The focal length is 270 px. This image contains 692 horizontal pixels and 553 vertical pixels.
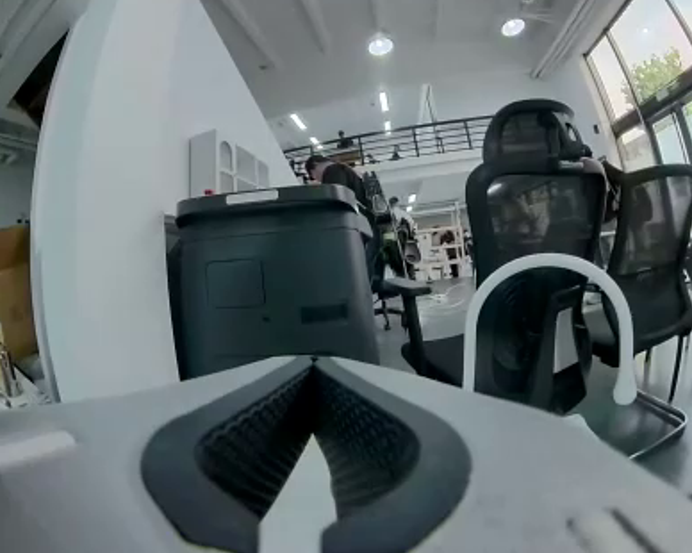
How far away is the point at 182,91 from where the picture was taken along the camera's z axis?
158.3 cm

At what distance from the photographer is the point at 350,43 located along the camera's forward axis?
4.14 meters

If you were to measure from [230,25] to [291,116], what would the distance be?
2.34 metres

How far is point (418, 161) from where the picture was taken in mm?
5009

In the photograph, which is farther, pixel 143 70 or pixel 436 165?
pixel 436 165

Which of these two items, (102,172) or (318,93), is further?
(318,93)

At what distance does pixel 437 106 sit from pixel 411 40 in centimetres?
147.7

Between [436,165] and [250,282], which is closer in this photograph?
[250,282]

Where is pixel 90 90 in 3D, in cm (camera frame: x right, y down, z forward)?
(-53.6, -37.0, 33.3)

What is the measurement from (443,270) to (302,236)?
546.0cm

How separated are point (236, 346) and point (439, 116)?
6.00 metres

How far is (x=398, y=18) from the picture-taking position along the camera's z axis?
358.9 cm

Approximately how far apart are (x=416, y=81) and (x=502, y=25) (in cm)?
208.4

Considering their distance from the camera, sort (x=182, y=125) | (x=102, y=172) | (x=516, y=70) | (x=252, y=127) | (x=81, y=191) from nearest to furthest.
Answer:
(x=81, y=191)
(x=102, y=172)
(x=182, y=125)
(x=252, y=127)
(x=516, y=70)

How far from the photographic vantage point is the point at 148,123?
0.50 metres

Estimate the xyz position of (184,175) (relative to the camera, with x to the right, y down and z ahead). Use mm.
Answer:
(-1181, -710, 1673)

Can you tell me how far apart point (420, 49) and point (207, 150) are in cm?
506.2

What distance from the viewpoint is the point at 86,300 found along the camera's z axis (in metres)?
0.39

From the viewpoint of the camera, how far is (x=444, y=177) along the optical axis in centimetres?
511.9

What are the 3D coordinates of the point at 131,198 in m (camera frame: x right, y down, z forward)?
(-0.485, -0.160, 0.483)

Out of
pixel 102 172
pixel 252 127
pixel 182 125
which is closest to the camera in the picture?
pixel 102 172

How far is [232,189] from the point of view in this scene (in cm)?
197.0

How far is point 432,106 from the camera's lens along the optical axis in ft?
16.14
